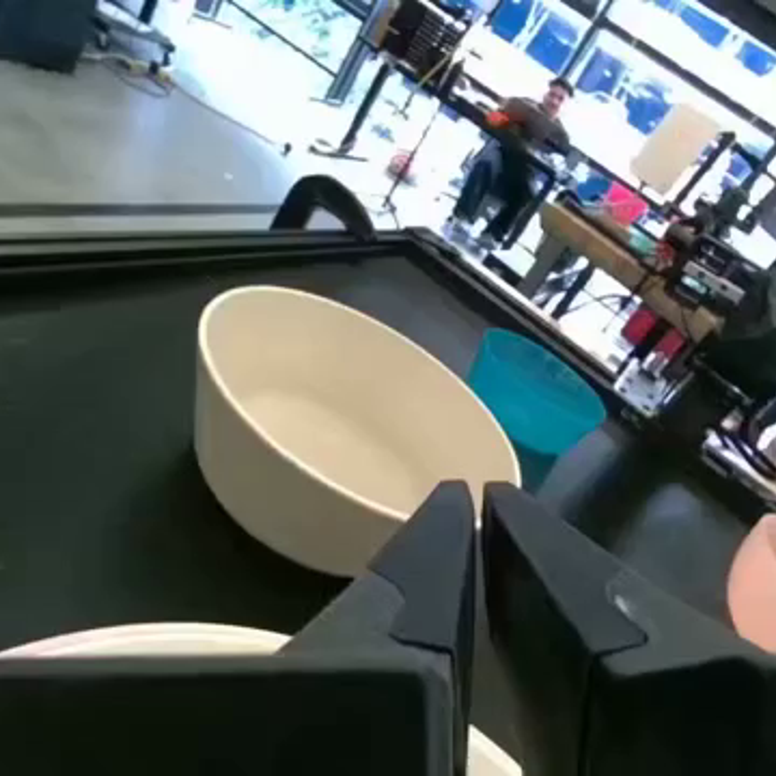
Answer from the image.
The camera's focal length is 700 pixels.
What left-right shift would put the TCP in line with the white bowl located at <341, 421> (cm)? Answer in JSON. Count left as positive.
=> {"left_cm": 5.5}
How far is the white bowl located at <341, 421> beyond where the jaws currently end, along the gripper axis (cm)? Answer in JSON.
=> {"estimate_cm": 29.8}
